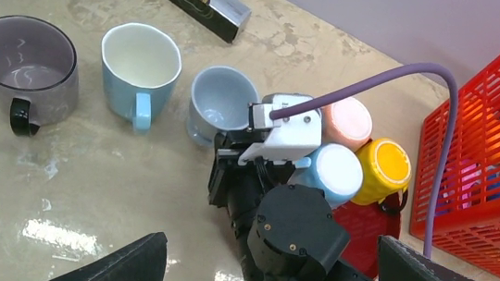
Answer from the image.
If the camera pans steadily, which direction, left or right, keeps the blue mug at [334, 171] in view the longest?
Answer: right
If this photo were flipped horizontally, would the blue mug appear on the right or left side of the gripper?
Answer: left
